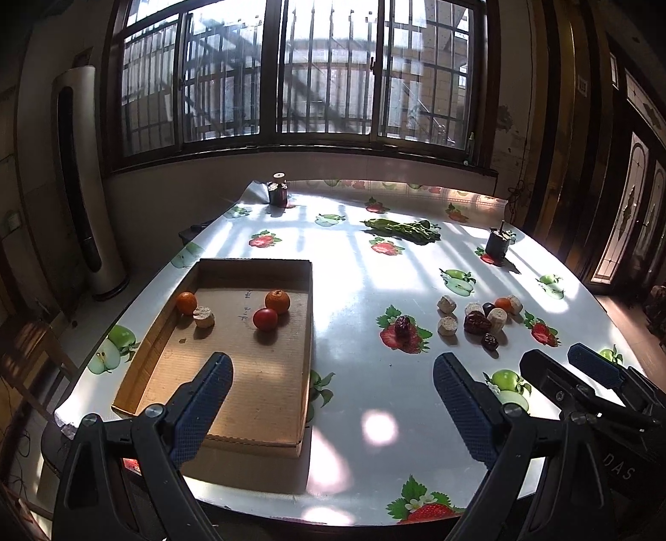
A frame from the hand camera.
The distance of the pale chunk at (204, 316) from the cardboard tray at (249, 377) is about 10.9 cm.
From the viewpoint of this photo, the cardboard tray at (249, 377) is 26.5 cm away.
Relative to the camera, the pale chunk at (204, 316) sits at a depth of 31.6 cm.
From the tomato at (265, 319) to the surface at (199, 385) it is 24.2 cm.
